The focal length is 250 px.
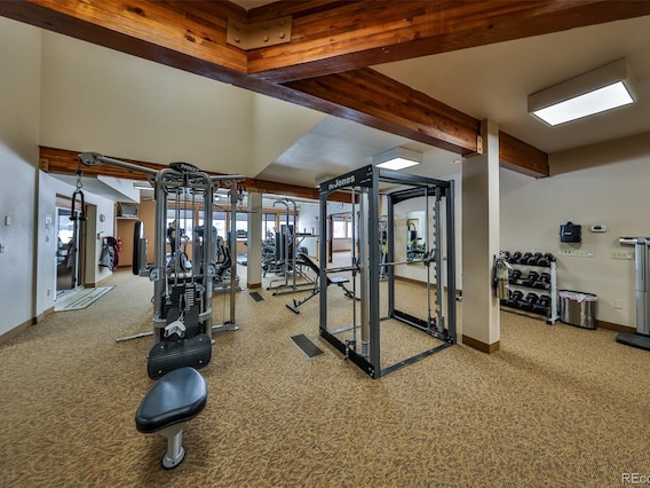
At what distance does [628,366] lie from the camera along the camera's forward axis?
2.61m

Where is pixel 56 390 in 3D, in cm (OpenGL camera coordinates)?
(-240, -131, -229)

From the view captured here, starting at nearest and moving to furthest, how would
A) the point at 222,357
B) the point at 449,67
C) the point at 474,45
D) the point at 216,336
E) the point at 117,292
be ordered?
the point at 474,45 < the point at 449,67 < the point at 222,357 < the point at 216,336 < the point at 117,292

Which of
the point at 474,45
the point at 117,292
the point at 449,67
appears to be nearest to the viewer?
the point at 474,45

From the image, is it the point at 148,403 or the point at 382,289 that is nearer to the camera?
the point at 148,403

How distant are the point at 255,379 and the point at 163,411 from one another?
112 cm

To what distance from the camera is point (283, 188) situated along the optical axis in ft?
21.1

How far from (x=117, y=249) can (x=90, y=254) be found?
1137 millimetres

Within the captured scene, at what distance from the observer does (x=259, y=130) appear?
515 cm

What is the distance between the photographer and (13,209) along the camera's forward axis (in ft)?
11.1

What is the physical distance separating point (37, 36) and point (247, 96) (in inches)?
120

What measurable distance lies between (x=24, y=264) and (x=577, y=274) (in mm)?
8266

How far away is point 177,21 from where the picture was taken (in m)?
1.46

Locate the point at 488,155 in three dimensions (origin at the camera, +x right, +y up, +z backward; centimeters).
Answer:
(195, 106, -294)

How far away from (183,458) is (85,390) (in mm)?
1438

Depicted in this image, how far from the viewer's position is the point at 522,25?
1.25 metres

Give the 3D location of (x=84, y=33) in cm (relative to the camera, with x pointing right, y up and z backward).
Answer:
(-128, 111, -135)

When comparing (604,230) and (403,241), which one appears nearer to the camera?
(604,230)

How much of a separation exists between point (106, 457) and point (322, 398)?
1475 millimetres

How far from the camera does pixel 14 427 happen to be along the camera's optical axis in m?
1.86

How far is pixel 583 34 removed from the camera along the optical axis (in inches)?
67.8

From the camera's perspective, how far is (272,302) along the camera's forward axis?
525cm

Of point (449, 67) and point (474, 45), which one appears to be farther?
point (449, 67)
